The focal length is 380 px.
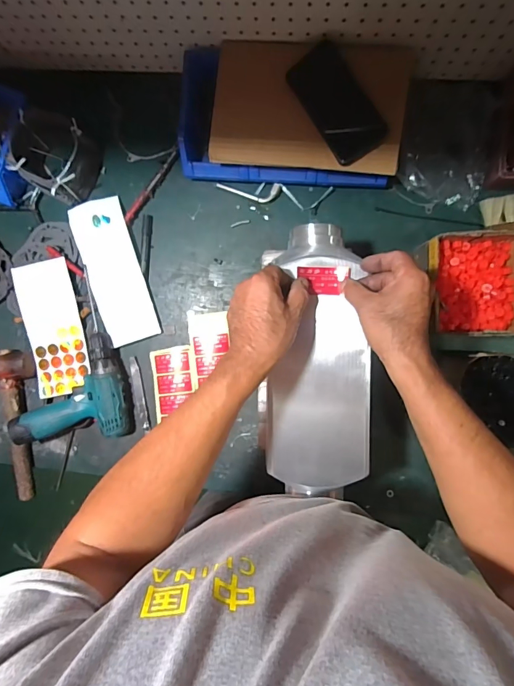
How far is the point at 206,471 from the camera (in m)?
0.378

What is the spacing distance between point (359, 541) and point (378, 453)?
1.224 feet

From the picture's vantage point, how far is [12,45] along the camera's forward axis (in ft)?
2.149

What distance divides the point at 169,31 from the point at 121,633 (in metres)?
0.749

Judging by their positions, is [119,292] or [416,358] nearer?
[416,358]

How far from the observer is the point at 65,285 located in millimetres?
699

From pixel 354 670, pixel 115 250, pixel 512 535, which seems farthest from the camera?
pixel 115 250

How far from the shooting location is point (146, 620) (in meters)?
0.211

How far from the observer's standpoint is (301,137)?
0.589 metres

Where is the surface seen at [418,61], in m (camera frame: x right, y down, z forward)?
(0.258, -0.450, 0.615)

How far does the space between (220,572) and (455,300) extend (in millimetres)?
532

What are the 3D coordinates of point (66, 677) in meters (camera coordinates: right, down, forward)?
(-0.086, 0.151, 0.173)

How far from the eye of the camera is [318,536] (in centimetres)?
31.9

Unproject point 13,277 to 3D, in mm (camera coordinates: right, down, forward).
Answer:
(-445, -120, 702)

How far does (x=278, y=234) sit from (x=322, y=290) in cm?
24.1

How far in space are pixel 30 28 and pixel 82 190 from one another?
243 millimetres

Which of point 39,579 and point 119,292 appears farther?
point 119,292

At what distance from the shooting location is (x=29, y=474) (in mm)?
725

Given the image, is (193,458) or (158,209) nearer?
(193,458)

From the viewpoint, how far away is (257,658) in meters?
0.189

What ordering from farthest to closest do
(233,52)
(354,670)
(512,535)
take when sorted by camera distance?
1. (233,52)
2. (512,535)
3. (354,670)

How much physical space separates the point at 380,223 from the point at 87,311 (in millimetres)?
551

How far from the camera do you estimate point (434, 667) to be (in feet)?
0.620
